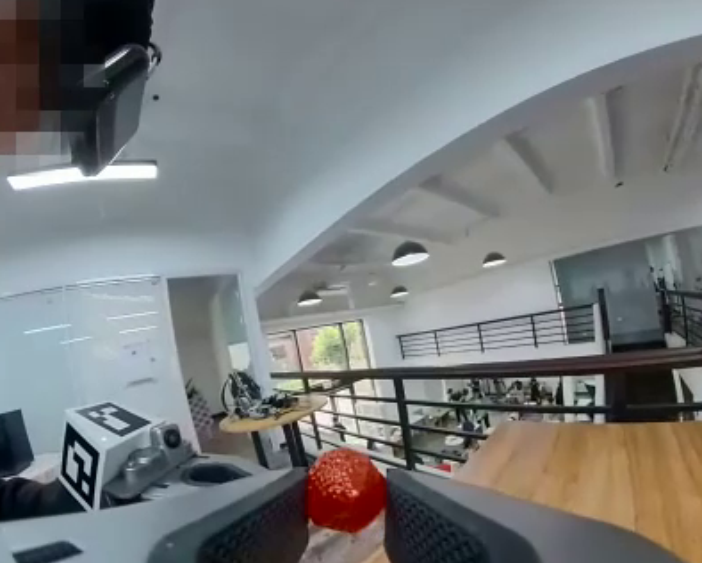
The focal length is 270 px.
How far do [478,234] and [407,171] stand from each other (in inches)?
170.48

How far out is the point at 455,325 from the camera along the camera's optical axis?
5.55m

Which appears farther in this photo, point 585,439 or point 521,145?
point 521,145

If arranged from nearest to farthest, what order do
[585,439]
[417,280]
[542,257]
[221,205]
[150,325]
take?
[585,439] → [150,325] → [221,205] → [542,257] → [417,280]

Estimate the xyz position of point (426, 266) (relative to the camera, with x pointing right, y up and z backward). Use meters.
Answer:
(1.639, 0.361, -5.901)

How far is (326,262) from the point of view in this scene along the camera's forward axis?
544.7 cm

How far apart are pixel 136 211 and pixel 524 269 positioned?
5.56 metres

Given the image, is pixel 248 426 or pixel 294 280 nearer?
pixel 248 426

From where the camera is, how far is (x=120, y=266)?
6.561 feet

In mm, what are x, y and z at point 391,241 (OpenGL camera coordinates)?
(737, 754, -5119)

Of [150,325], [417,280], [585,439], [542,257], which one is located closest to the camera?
[585,439]

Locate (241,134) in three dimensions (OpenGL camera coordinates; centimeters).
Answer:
(-88.6, 126.0, -216.0)

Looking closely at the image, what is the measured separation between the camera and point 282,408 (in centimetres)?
172.4

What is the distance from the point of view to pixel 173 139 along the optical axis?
1977 mm

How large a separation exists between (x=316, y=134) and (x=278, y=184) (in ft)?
2.00

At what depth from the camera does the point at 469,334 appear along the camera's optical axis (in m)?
5.29

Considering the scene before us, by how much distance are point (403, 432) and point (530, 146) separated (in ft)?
11.50

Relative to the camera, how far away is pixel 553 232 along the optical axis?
398.9cm

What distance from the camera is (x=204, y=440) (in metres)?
3.00

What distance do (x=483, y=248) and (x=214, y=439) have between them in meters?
5.52

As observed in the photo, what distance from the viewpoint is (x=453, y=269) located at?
546.3 cm

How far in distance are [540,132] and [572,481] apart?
3534mm
